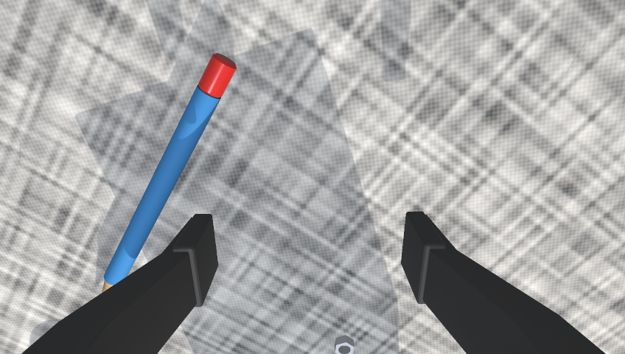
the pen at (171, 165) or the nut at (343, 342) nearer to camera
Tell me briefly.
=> The pen, it seems.
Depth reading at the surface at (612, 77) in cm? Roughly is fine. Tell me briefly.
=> 13 cm from the camera.
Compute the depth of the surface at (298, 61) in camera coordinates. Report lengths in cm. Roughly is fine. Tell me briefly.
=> 13 cm, roughly.
